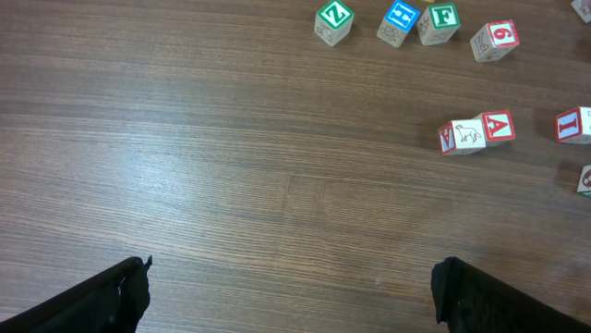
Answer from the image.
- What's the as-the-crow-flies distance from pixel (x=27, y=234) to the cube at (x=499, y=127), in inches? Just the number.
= 19.2
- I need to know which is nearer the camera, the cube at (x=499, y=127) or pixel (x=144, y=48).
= cube at (x=499, y=127)
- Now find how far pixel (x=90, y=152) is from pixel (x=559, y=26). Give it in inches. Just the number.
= 21.9
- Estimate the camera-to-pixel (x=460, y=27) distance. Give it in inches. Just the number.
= 13.9
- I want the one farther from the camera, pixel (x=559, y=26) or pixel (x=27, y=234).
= pixel (x=559, y=26)
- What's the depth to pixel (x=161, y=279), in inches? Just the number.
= 11.6
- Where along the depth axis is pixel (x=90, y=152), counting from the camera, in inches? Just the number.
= 12.6
